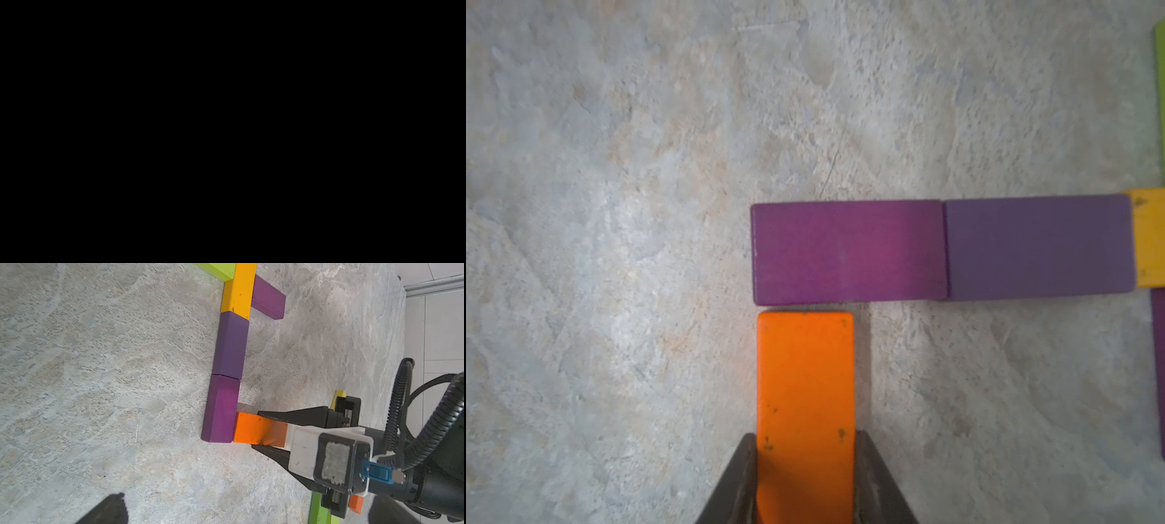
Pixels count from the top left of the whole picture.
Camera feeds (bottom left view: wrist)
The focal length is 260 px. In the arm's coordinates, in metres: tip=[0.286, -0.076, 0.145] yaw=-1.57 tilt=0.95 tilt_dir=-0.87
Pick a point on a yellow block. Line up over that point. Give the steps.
Yellow block: pixel (242, 270)
Going straight down, the gripper lands at: (115, 444)
Gap right in the image ~ 0.110 m
Gap up in the image ~ 0.149 m
Image right, in the arm's axes = (cos(yaw), sin(yaw)) = (cos(-1.57), sin(-1.57)) = (0.001, -1.000)
Image up, in the arm's axes = (-sin(yaw), cos(yaw)) = (1.000, 0.001)
Move = gap right * image right + gap up * image up = 0.110 * (0.001, -1.000) + 0.149 * (1.000, 0.001) = (0.149, -0.110) m
Goal = tip + move = (0.286, -0.076) + (0.149, -0.110) = (0.435, -0.186) m
Length of the move = sqrt(0.149**2 + (-0.110)**2) = 0.185 m
Lined up before the move (within 0.02 m)? 0.185 >= 0.02, so no
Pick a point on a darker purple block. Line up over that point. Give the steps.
Darker purple block: pixel (230, 345)
Going straight down, the gripper lands at: (115, 444)
Gap right in the image ~ 0.098 m
Gap up in the image ~ 0.076 m
Image right, in the arm's axes = (cos(yaw), sin(yaw)) = (cos(-1.57), sin(-1.57)) = (0.001, -1.000)
Image up, in the arm's axes = (-sin(yaw), cos(yaw)) = (1.000, 0.001)
Move = gap right * image right + gap up * image up = 0.098 * (0.001, -1.000) + 0.076 * (1.000, 0.001) = (0.076, -0.098) m
Goal = tip + move = (0.286, -0.076) + (0.076, -0.098) = (0.362, -0.174) m
Length of the move = sqrt(0.076**2 + (-0.098)**2) = 0.124 m
Lined up before the move (within 0.02 m)? 0.124 >= 0.02, so no
